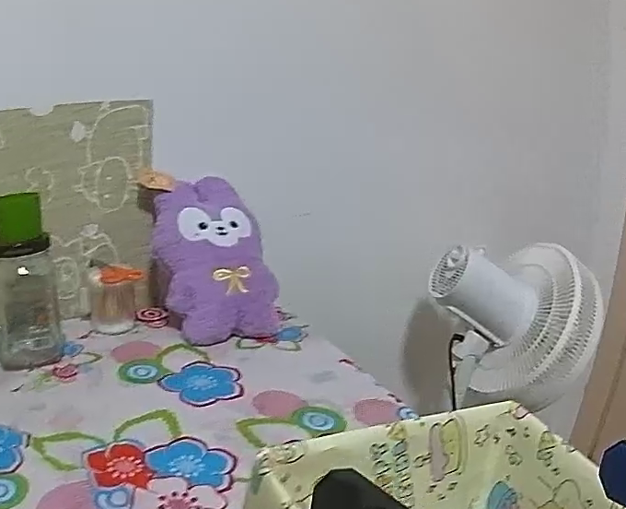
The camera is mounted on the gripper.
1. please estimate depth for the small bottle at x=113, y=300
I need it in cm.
around 63.6 cm
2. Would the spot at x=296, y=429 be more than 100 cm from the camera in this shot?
no
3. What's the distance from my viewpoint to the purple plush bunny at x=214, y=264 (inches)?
around 25.3 in
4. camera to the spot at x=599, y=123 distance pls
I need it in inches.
around 44.6 in
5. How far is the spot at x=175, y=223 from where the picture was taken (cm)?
around 66.4 cm
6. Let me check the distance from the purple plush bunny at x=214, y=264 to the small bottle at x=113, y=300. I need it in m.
around 0.126 m
